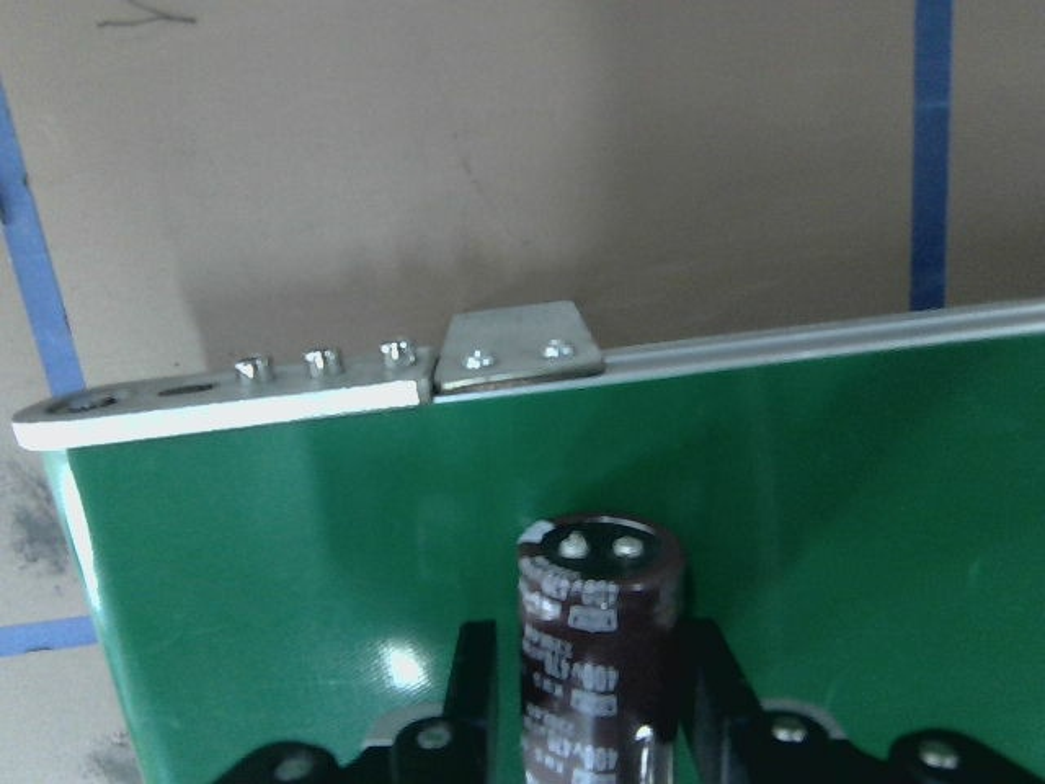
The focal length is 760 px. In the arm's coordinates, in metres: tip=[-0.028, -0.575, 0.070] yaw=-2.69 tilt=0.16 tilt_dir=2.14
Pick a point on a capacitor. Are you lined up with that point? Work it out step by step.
Capacitor: at (600, 639)
Where the gripper would land: (585, 665)
Gap right in the image ≈ 0.000 m
Gap up in the image ≈ 0.022 m
Image right, in the arm's axes = (cos(yaw), sin(yaw)) = (cos(-2.69), sin(-2.69)) = (-0.900, -0.436)
Image up, in the arm's axes = (-sin(yaw), cos(yaw)) = (0.436, -0.900)
Move = gap right × image right + gap up × image up = 0.000 × (-0.900, -0.436) + 0.022 × (0.436, -0.900) = (0.010, -0.020) m
Goal = tip + move = (-0.028, -0.575) + (0.010, -0.020) = (-0.018, -0.595) m
Distance to move = √(0.010² + (-0.020)²) = 0.022 m
Lined up (within 0.02 m)? 0.022 ≥ 0.02, so no
